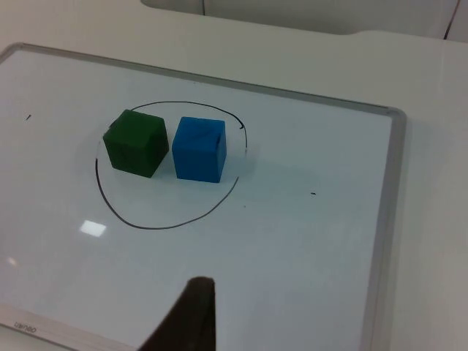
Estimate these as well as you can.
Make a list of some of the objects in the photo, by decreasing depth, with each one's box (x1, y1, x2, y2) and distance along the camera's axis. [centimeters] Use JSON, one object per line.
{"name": "green cube", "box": [103, 110, 169, 178], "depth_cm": 46.5}
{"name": "blue cube", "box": [172, 117, 227, 183], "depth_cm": 45.6}
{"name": "whiteboard", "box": [0, 48, 404, 351], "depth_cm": 45.2}

